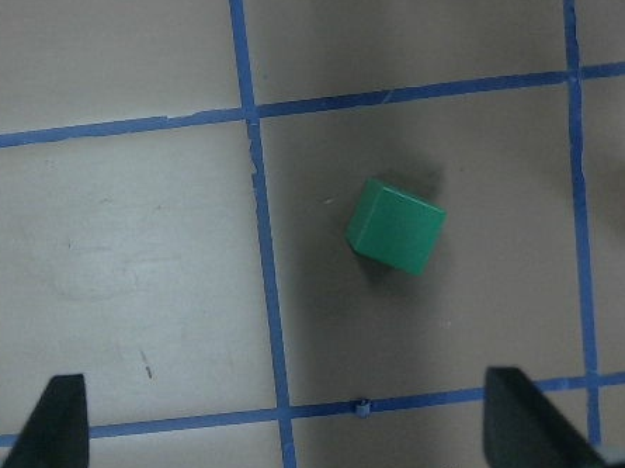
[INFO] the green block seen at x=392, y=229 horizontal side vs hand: right
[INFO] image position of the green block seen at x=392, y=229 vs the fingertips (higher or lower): higher
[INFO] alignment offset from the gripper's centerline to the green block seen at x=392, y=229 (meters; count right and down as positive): [0.098, 0.030]
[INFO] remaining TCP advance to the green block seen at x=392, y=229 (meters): 0.293
